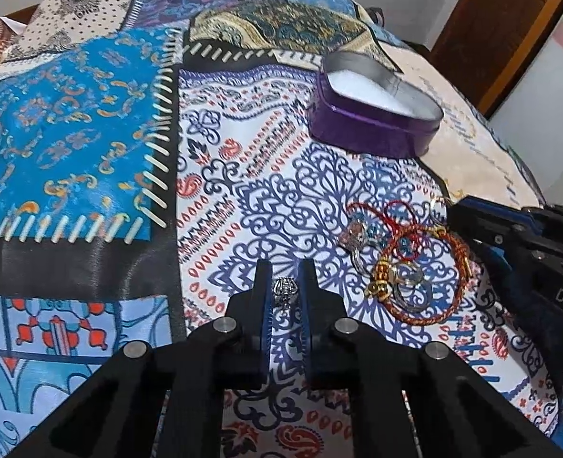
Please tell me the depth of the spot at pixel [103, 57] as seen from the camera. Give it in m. 0.196
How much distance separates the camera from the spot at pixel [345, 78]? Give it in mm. 202
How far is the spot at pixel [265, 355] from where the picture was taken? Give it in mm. 78
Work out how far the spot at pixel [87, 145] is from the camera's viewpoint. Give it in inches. 5.5
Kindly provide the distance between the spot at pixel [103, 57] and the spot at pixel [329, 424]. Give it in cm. 30.7
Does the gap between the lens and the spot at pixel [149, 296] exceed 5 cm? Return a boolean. true
